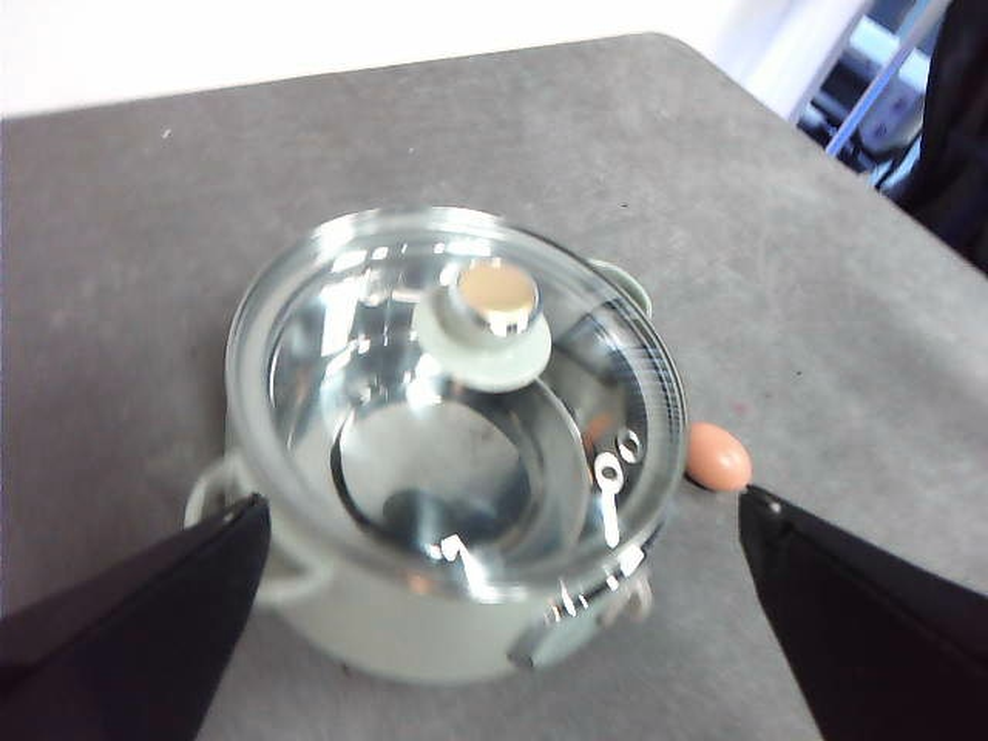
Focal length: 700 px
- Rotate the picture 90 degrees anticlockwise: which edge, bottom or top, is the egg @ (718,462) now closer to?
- Top.
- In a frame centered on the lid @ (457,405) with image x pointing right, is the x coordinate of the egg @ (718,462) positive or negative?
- Positive.
